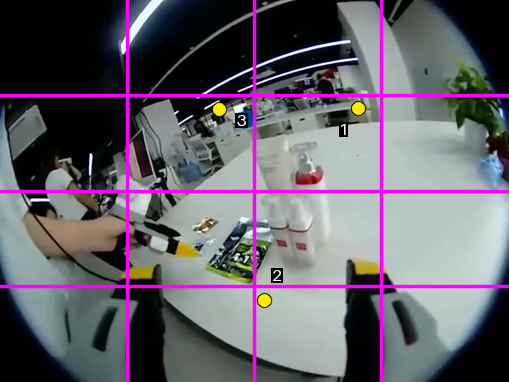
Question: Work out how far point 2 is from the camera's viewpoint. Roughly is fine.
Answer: Point 2 sits about 204 mm away.

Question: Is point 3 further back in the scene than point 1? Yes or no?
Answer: Yes

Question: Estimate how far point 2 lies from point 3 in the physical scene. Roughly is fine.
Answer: approx 5732 mm

